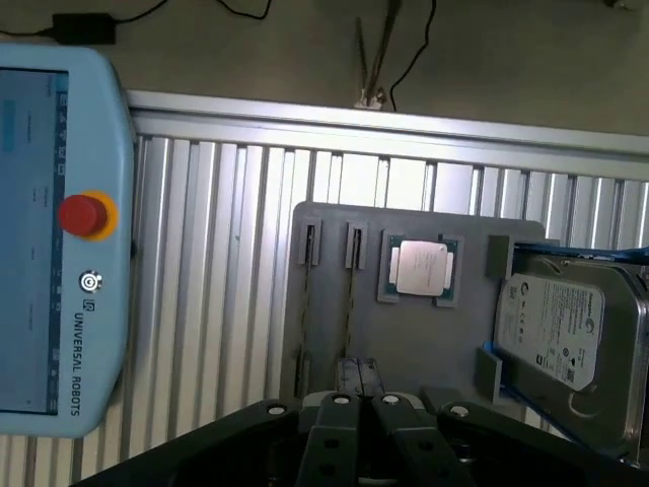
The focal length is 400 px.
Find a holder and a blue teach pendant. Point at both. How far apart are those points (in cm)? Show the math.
Holder: at (425, 345), depth ~ 33.1 cm
Blue teach pendant: at (51, 244), depth ~ 30.1 cm
Gap across the image ~ 30.4 cm
Depth gap = 33.1 - 30.1 = 3.0 cm
Distance = sqrt(gap across the image**2 + depth gap**2) = sqrt(30.4**2 + 3.0**2) = 30.5 cm
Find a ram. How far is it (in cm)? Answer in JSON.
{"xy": [351, 308], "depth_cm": 32.6}
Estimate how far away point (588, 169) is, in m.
0.34
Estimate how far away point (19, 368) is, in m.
0.31
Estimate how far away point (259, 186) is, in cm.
33.9
